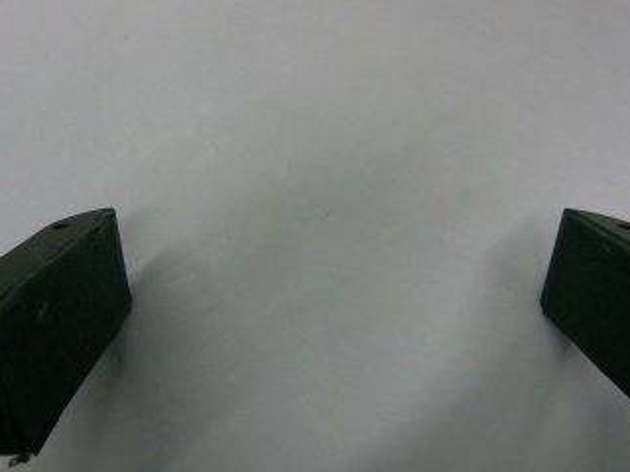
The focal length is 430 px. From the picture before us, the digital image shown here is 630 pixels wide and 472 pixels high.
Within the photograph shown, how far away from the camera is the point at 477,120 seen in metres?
0.12

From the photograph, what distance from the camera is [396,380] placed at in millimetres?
91

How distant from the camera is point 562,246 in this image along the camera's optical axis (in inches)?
3.20

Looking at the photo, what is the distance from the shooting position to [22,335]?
0.06 m

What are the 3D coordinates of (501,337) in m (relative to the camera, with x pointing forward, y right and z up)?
(0.095, 0.041, -0.022)

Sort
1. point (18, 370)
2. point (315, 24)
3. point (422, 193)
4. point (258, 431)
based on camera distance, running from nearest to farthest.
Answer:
point (18, 370) → point (258, 431) → point (422, 193) → point (315, 24)

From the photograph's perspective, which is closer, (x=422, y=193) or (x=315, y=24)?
(x=422, y=193)

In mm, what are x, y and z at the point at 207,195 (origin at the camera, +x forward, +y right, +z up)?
(106, -27, 10)

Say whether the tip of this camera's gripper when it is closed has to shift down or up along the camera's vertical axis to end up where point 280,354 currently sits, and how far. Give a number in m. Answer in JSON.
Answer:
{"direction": "down", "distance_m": 0.024}

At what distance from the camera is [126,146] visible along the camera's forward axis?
111 millimetres

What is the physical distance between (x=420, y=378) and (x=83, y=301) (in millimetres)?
67

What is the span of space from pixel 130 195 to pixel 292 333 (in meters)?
0.05

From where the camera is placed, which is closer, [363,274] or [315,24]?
[363,274]

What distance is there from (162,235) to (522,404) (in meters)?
0.09

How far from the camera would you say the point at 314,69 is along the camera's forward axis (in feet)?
0.40

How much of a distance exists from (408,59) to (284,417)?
101 millimetres

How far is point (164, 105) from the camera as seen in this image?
0.12m

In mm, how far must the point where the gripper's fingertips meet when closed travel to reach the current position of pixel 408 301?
24

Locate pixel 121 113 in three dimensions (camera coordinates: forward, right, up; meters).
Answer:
(0.114, -0.053, 0.033)

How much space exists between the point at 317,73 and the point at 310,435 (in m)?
0.09

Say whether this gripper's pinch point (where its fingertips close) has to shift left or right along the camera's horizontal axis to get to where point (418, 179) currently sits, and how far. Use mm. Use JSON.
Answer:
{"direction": "right", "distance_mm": 19}

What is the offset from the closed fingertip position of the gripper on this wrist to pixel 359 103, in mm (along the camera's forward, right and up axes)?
(6, 5, 38)

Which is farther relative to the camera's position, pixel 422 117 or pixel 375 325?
pixel 422 117

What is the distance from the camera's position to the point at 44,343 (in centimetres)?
6.0

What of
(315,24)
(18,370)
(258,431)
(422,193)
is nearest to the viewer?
(18,370)

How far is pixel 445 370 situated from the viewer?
0.09 metres
